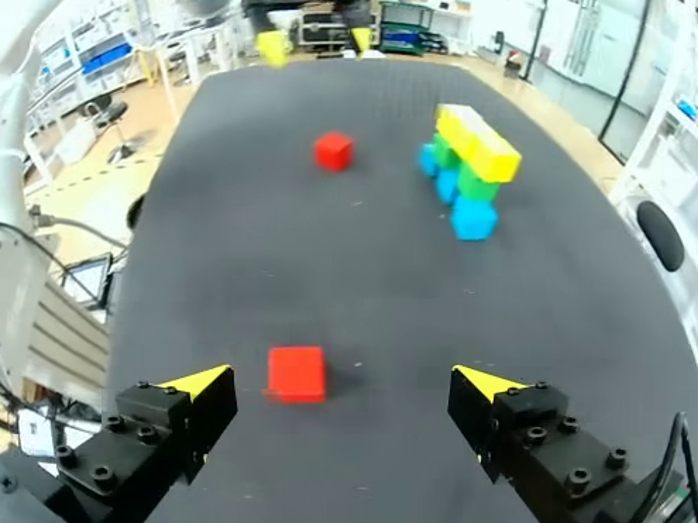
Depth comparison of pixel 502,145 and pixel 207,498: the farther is pixel 502,145.
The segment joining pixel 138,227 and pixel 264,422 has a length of 24.6 cm.
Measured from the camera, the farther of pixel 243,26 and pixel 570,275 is pixel 243,26.
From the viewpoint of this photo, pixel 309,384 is 16.0 cm away.
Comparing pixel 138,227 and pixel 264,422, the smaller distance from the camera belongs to pixel 264,422.
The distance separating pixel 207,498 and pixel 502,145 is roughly 35.2 cm.
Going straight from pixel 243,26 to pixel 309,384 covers 390.1 cm.
